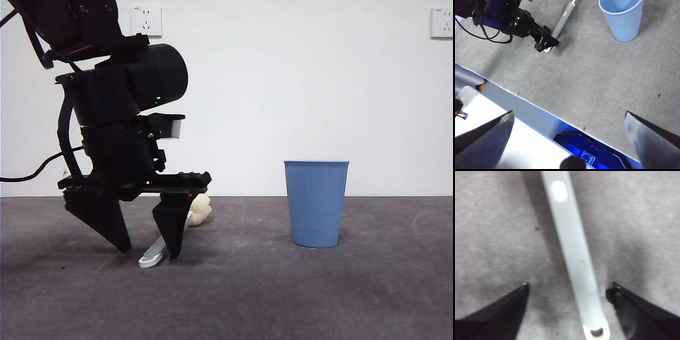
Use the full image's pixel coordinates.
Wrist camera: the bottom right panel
The segment joining the surface at (498, 279) and the handle at (572, 248) has a length of 0.07 m.
By my estimate, the handle at (572, 248) is 0.12 m from the camera.
The camera is separated from the surface at (515, 254) by 0.13 m.
In camera coordinates, the surface at (516, 188) has a depth of 0.14 m.
The surface at (486, 295) lies at roughly 0.13 m from the camera.
The surface at (632, 256) has a depth from the camera of 0.14 m.
distance from the surface at (583, 259) to the surface at (516, 188) is roughly 0.08 m
